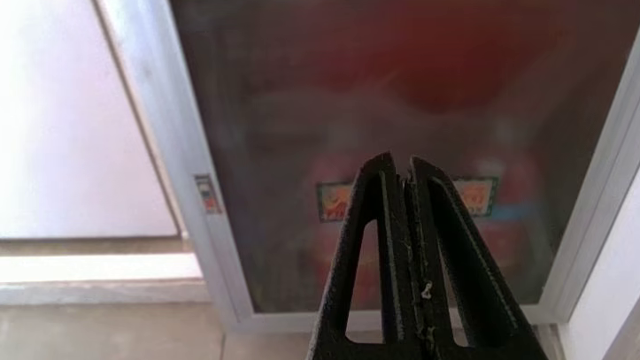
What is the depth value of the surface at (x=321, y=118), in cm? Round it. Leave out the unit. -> 79
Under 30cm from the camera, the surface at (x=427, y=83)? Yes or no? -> no
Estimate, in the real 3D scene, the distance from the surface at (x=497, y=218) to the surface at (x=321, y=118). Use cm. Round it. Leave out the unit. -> 35
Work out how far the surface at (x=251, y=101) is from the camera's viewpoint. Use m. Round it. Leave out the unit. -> 0.78
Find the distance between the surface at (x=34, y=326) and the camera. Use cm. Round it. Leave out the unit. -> 141
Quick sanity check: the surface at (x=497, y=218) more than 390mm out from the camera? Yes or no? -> yes
